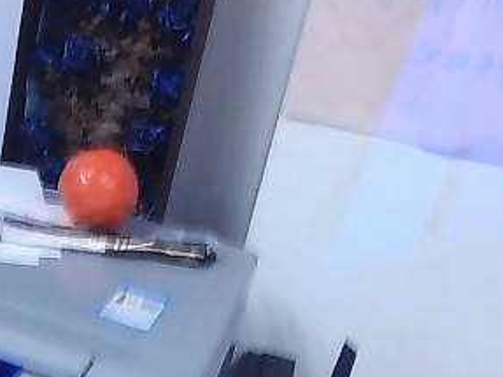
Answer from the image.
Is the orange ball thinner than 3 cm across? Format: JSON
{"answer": false}
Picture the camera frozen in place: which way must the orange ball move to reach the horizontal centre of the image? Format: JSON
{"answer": "right"}
